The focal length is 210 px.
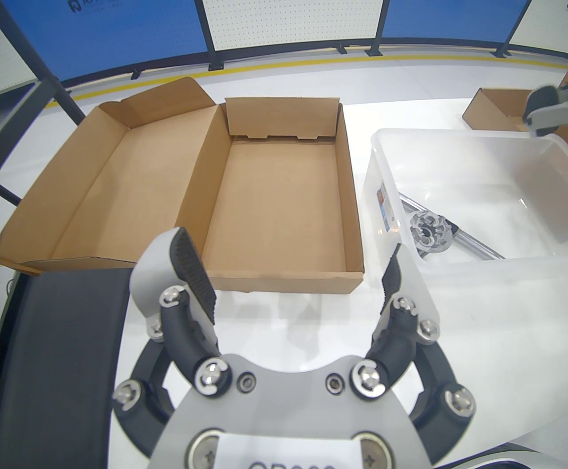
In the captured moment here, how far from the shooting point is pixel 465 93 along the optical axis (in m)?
1.241

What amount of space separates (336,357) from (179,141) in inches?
14.74

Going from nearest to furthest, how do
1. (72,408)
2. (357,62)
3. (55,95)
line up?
(72,408) < (55,95) < (357,62)

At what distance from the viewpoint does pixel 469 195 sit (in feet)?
1.088

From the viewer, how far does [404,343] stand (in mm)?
72

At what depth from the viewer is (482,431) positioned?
0.193 meters

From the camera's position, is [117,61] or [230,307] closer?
[230,307]

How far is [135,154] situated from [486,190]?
59.1 cm

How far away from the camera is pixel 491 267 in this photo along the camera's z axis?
19.3 centimetres

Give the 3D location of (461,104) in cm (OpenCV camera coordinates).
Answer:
(40.8, -28.8, 43.5)

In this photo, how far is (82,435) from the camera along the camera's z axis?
0.207 meters

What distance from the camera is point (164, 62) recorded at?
4.374 feet

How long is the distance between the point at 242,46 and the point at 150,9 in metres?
0.572

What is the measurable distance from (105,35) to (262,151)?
161.8 centimetres

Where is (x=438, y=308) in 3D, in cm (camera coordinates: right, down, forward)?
(20.2, 9.1, 25.5)

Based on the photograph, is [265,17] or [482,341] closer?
[482,341]

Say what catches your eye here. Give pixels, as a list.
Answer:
- clear bin (386, 176)

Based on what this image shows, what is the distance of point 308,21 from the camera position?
133.3 centimetres
